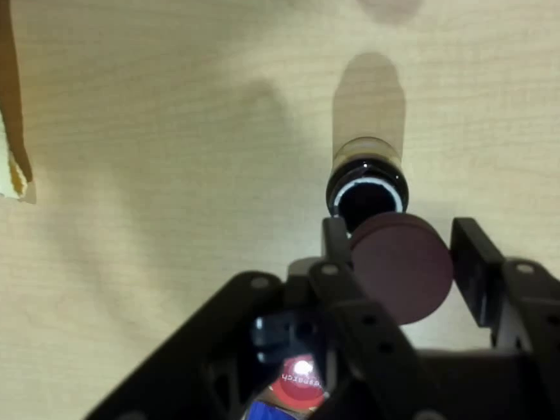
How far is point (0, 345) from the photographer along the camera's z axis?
0.430 m

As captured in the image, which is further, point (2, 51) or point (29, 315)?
point (29, 315)

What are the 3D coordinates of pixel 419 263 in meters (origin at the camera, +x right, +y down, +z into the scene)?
(0.050, 0.019, 0.164)

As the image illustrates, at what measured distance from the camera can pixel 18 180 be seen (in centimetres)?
35.7

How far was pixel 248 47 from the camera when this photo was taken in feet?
1.016

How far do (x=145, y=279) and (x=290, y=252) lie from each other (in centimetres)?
12.0

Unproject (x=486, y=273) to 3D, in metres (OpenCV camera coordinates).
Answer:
(0.059, 0.018, 0.131)

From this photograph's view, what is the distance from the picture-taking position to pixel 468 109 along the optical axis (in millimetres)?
299

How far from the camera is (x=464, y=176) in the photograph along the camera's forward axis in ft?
1.030

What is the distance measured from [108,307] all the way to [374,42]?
291 mm

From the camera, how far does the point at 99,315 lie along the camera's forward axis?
40.2 cm

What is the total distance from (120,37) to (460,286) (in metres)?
0.274

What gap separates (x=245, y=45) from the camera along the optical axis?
310 millimetres

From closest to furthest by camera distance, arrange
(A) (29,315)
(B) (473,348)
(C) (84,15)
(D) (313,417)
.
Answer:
1. (D) (313,417)
2. (C) (84,15)
3. (B) (473,348)
4. (A) (29,315)

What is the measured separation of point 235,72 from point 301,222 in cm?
11.4

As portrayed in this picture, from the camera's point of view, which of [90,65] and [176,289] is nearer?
[90,65]

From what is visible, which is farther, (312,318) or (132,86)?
(132,86)

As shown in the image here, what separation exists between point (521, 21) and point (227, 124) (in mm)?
199

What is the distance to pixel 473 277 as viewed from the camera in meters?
0.143

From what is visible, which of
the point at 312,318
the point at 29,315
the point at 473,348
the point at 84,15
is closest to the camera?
the point at 312,318

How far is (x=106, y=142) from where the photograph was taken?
0.349m

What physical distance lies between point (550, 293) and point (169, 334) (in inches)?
13.17

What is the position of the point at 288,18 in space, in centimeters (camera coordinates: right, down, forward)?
(0.6, -12.2, 29.9)
